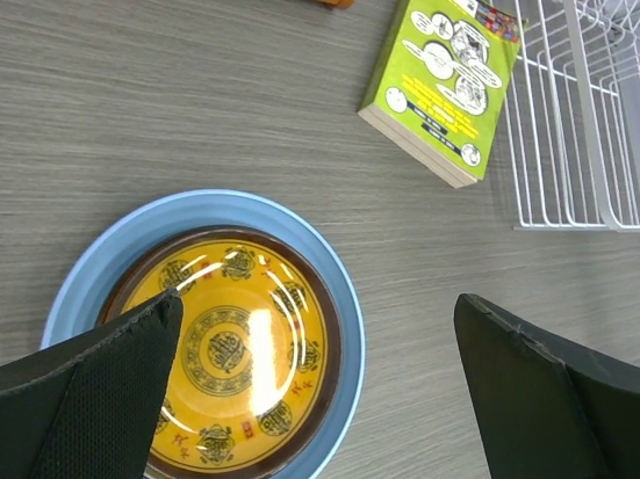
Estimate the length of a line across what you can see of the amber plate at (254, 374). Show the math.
Real size: about 15.4 cm
Edges: (191, 230), (266, 477)
Apparent size = sqrt((266 - 191)^2 + (477 - 230)^2) = 258 px
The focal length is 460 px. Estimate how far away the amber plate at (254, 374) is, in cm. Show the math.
Depth = focal length * real size / apparent size = 460 * 15.4 / 258 = 27.5 cm
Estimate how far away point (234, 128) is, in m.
0.326
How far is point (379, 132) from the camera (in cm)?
40.4
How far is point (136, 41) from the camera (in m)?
0.297
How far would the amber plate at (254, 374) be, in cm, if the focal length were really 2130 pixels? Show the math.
Depth = focal length * real size / apparent size = 2130 * 15.4 / 258 = 127.1 cm
